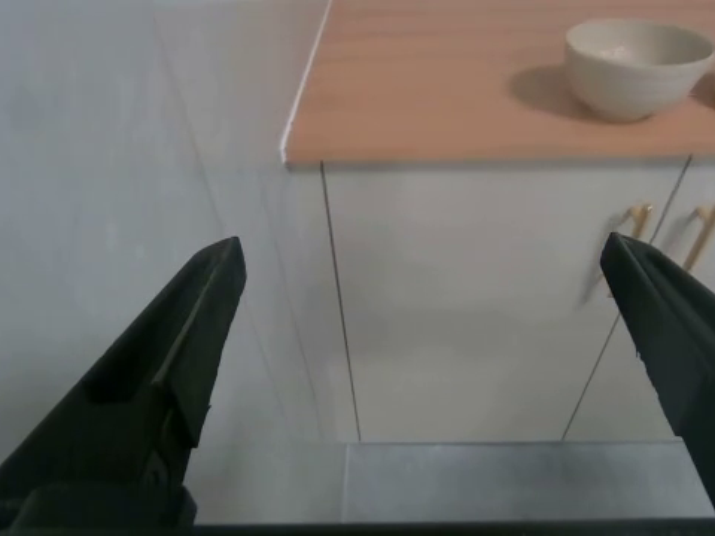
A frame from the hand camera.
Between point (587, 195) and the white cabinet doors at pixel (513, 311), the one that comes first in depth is point (587, 195).
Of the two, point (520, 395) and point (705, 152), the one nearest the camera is point (705, 152).
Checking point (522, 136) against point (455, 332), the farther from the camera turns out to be point (455, 332).
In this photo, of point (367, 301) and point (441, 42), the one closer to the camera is point (367, 301).
